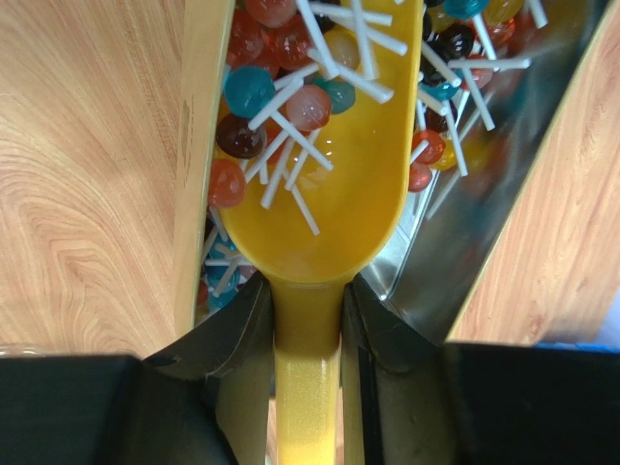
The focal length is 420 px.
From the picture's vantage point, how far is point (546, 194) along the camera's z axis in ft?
1.129

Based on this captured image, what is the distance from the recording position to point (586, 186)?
1.198 ft

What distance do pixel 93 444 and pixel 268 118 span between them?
10.6cm

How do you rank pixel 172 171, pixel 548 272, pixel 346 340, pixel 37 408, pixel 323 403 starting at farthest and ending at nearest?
pixel 548 272
pixel 172 171
pixel 323 403
pixel 346 340
pixel 37 408

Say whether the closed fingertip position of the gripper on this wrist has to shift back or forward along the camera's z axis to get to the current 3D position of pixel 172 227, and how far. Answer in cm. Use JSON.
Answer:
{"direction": "forward", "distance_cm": 5.7}

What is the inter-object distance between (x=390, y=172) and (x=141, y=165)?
116mm

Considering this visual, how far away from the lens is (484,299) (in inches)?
15.25

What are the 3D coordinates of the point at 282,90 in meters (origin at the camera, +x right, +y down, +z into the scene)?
(-0.008, -0.041, 0.119)

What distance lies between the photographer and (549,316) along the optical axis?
477 millimetres

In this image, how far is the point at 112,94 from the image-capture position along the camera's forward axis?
0.538ft

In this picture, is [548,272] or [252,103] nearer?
[252,103]

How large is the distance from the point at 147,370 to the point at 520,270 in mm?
411

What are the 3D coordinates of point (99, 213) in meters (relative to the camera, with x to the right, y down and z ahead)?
(-0.095, -0.009, 0.186)

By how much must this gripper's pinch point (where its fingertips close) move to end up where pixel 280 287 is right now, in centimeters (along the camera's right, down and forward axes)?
(-0.6, -0.1, -2.9)

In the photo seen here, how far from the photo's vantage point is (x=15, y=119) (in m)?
0.153

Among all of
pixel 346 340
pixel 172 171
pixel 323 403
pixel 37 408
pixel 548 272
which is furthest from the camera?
pixel 548 272

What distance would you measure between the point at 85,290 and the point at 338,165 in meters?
0.148

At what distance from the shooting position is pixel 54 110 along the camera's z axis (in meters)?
0.158

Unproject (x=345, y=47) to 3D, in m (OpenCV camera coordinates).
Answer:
(0.010, -0.052, 0.118)

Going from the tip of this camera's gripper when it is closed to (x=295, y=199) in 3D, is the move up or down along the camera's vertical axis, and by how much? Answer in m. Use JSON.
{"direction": "up", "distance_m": 0.027}

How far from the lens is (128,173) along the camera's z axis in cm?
18.3

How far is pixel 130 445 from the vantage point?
0.120 feet

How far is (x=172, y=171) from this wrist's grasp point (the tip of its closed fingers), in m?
0.087

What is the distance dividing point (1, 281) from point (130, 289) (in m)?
0.055

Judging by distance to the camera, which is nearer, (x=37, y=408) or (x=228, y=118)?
(x=37, y=408)

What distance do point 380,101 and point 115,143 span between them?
11.5 cm
